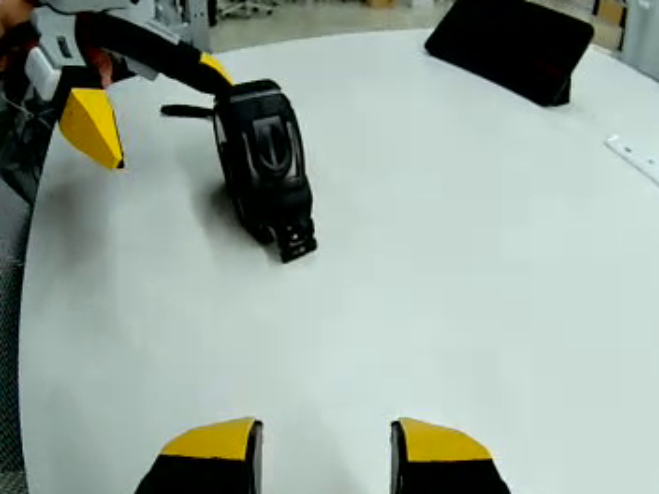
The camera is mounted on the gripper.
[request] Say how much deeper the point at (650, 100) sits than the point at (246, 92). (Unit: cm) Don't use digits.
[reply] Twenty-four centimetres.
[request] Not the pixel distance, the real one: how far is the point at (650, 100) from the point at (626, 468) in cm? Don't use digits.
[reply] Sixty-three centimetres.
[request] How far is the point at (626, 468) from me, looking through this camera in cm? Don't use digits.
[reply] Thirteen centimetres.
